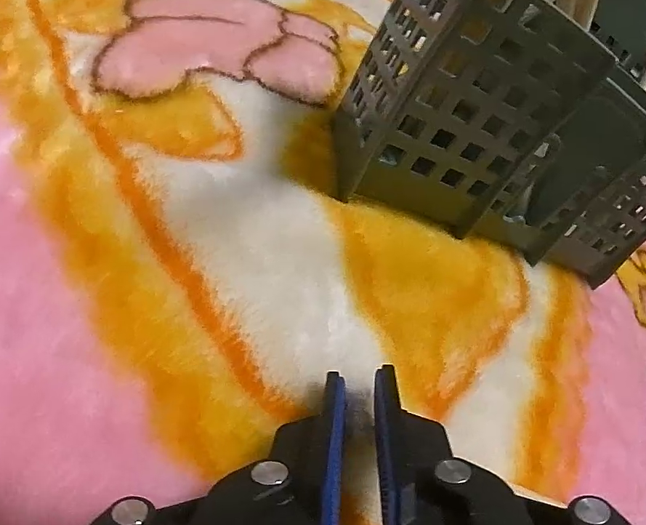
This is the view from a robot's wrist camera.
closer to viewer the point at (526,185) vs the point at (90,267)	The point at (90,267).
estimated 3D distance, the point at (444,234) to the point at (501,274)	33 millimeters.
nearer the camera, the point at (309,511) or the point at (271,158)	The point at (309,511).
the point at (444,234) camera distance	193 millimeters.
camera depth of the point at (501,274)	194 millimeters.
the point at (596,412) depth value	166 millimeters.
